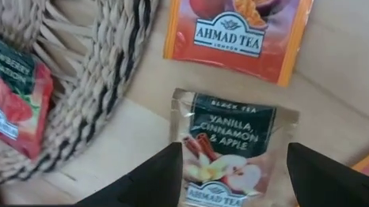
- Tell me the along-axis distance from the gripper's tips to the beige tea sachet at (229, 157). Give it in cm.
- I'd say 2.6 cm.
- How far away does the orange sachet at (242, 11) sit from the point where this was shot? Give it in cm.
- That's 11.7 cm.
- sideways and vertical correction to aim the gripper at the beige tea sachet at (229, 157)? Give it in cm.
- Shift 0.1 cm to the left and 1.9 cm down.
